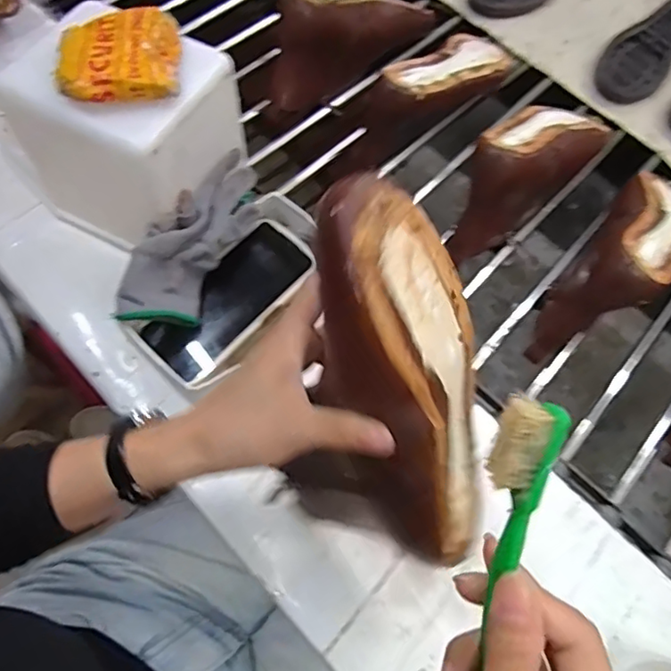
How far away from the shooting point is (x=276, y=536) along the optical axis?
46.7 cm

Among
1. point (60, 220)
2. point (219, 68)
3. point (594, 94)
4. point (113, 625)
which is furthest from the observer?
point (594, 94)

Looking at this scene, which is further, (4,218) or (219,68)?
(4,218)

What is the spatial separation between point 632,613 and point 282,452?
13.08 inches

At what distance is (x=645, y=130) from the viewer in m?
0.738

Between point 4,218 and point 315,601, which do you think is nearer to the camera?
point 315,601

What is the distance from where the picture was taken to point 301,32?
2.178 feet

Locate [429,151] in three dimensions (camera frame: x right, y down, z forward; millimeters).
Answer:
(155, -307, 941)

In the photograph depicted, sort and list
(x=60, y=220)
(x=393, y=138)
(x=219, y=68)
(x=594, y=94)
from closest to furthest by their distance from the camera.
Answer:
(x=219, y=68) → (x=60, y=220) → (x=393, y=138) → (x=594, y=94)

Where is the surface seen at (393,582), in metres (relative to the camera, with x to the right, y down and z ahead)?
(0.045, 0.189, 0.458)

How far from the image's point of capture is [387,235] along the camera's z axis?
10.33 inches

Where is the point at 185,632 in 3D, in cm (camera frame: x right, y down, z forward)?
(-11.1, 22.1, 45.1)

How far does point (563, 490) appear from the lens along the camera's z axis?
1.617ft

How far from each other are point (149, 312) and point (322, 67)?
403 millimetres

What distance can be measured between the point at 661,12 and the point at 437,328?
0.826m

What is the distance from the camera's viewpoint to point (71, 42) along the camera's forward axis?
43.3cm

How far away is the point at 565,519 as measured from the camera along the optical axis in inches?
19.16

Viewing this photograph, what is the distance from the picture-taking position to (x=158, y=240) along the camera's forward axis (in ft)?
1.570

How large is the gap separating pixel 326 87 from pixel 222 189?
0.280m

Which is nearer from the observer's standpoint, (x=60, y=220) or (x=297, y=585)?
(x=297, y=585)

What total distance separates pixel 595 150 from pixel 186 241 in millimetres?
496

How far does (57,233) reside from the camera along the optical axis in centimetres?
59.0

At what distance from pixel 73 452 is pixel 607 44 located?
86.0cm
